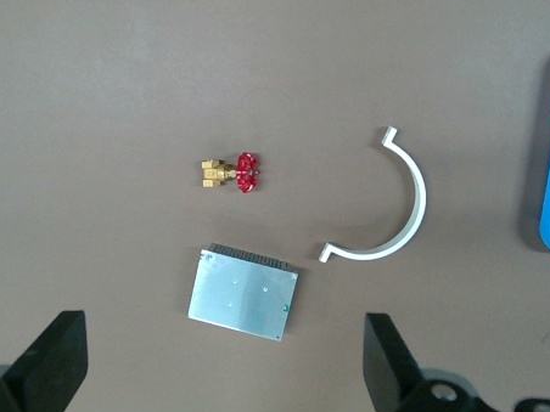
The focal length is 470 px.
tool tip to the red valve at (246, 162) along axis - 44.0 cm
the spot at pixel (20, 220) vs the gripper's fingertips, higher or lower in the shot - higher
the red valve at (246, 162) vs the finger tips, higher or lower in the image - higher
